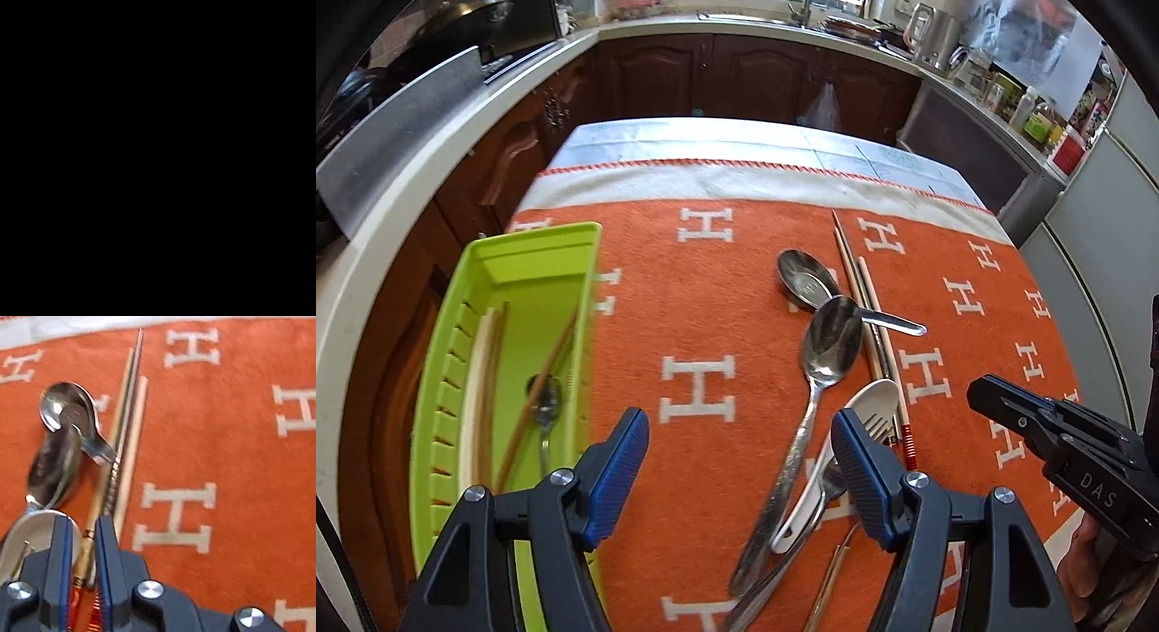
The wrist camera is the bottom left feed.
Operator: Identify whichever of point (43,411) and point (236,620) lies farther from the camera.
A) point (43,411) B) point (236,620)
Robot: A
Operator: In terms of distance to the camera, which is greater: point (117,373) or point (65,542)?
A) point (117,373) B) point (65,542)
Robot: A
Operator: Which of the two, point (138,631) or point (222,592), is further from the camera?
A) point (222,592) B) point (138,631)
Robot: A
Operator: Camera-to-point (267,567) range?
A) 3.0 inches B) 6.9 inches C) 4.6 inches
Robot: B
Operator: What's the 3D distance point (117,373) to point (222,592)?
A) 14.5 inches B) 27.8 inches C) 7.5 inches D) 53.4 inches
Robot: C
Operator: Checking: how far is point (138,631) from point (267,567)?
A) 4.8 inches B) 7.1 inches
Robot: A
